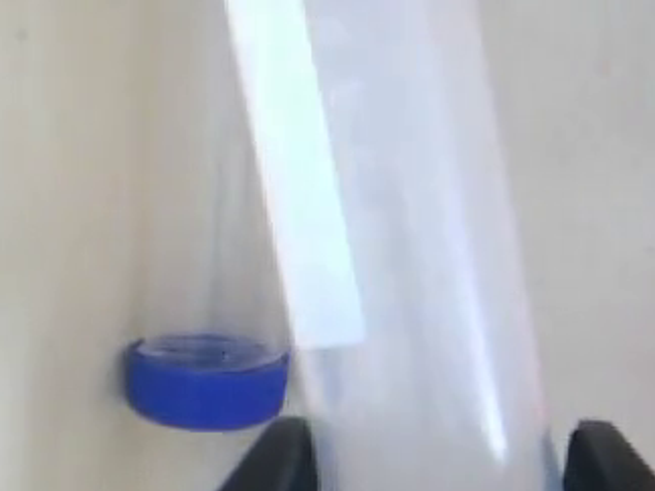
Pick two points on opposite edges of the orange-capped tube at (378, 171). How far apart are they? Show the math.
Real size ≈ 2.8 cm
Edges: (263, 195), (501, 147)
Apparent size = sqrt((501 - 263)^2 + (195 - 147)^2) = 243 px
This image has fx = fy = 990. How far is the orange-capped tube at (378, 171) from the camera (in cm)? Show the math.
Distance from the camera = focal length * real size / apparent size = 990 * 2.8 / 243 = 11.4 cm
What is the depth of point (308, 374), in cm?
11.1
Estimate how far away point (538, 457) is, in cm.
11.0
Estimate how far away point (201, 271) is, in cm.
22.6
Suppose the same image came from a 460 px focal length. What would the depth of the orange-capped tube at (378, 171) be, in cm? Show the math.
Distance from the camera = focal length * real size / apparent size = 460 * 2.8 / 243 = 5.3 cm
